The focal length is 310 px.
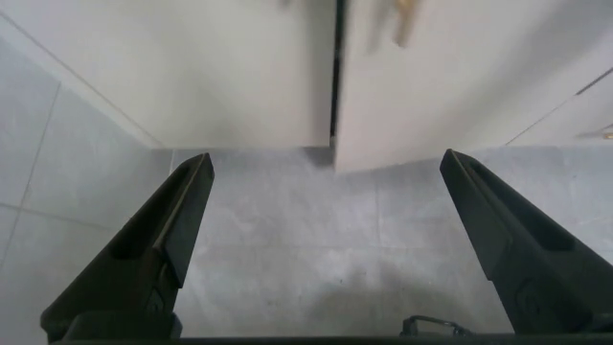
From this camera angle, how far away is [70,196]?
1.679 ft

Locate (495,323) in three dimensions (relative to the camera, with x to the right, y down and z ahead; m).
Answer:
(0.422, 0.329, 0.690)

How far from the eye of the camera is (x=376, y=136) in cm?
62.9

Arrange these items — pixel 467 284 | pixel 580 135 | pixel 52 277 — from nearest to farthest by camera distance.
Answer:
pixel 52 277 < pixel 580 135 < pixel 467 284

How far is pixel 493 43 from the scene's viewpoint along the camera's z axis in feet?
1.252

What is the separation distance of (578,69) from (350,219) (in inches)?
19.84

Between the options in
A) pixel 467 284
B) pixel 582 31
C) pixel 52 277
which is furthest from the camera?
pixel 467 284

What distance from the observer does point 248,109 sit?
1.767 ft

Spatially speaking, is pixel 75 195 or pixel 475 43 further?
pixel 75 195

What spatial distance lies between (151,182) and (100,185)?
0.166 m

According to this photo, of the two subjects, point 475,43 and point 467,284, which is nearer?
point 475,43

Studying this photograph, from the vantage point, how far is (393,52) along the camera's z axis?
15.72 inches

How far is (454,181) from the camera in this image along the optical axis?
0.406 feet

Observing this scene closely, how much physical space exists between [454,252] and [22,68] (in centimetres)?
86.7

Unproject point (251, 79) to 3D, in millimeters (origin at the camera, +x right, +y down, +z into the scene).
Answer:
(-79, -139, 456)

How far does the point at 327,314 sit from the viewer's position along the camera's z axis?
0.715 metres

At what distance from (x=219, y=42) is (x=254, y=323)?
0.598 m

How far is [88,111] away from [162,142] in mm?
157

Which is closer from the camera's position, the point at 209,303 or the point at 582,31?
the point at 582,31

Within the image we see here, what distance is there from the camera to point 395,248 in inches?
29.50

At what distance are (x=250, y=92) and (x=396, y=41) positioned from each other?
22.6 centimetres

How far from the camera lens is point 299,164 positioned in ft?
2.664

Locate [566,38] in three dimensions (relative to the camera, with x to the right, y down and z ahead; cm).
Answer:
(31.3, -16.3, 37.5)
